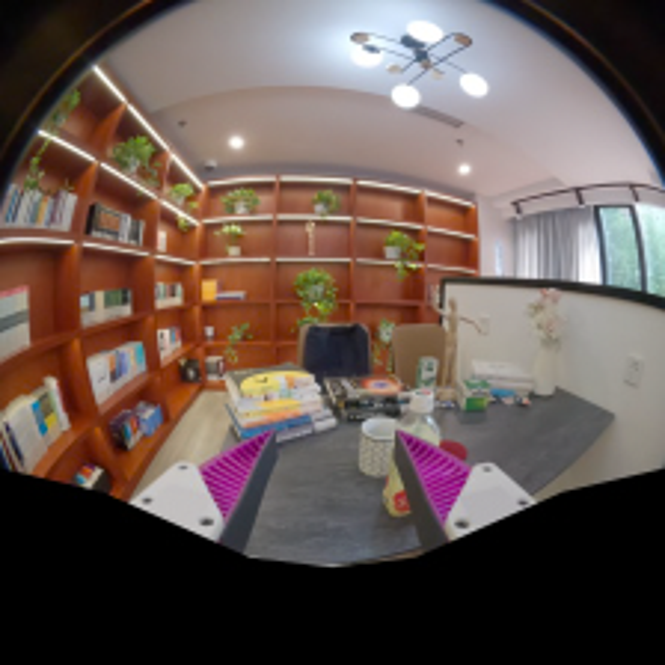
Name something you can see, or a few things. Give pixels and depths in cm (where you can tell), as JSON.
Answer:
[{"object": "dark grey table", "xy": [313, 491], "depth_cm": 39.1}, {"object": "pale cup", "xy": [378, 449], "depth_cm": 41.8}, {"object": "ceiling lamp", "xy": [411, 60]}]

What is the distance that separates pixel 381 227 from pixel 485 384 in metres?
2.414

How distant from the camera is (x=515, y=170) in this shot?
1.690m

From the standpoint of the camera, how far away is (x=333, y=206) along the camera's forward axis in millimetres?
2427

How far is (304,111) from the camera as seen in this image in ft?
4.500

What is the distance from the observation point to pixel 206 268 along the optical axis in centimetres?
252.4

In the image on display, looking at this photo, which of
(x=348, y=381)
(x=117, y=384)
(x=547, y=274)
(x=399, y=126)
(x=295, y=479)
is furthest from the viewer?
(x=547, y=274)

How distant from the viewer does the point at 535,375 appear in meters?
0.703

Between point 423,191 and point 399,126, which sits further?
point 423,191

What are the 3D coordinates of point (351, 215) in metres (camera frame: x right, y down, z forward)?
(0.180, -1.188, 2.476)

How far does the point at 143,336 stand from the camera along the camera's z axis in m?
1.543

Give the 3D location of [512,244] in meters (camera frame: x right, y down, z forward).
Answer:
(2.363, -1.144, 2.696)

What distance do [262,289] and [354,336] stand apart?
1662mm

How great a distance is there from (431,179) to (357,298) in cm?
166.9

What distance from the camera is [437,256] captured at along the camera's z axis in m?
2.808

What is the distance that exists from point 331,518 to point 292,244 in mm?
2606

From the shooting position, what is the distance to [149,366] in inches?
62.61

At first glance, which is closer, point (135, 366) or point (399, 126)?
point (135, 366)
